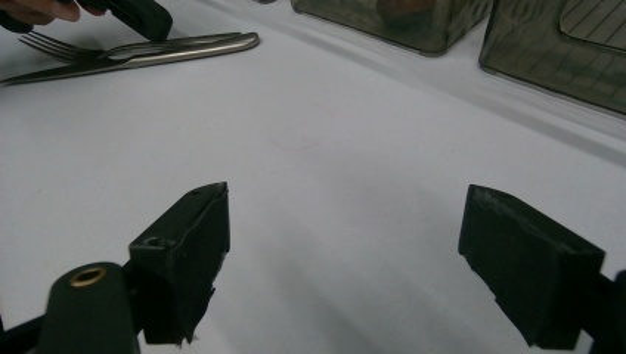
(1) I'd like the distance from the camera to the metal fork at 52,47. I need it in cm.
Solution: 29.1 cm
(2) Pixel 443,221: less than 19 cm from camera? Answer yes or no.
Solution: Yes
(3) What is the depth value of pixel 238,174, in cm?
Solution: 17.3 cm
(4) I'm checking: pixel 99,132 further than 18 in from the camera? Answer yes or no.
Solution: No
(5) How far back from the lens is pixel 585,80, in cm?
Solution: 16.1 cm
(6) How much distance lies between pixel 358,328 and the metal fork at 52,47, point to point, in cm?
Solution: 35.3 cm
